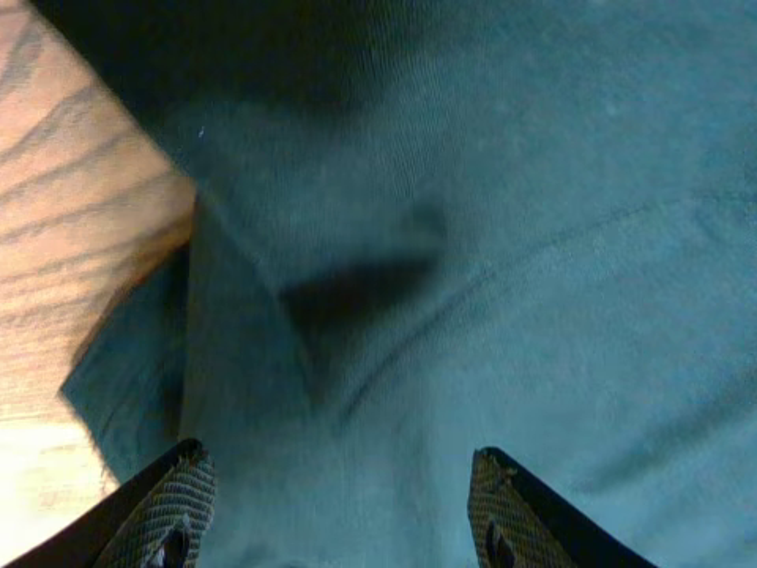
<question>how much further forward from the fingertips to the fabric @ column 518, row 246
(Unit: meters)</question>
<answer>0.065</answer>
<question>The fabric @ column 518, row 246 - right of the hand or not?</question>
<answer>yes</answer>
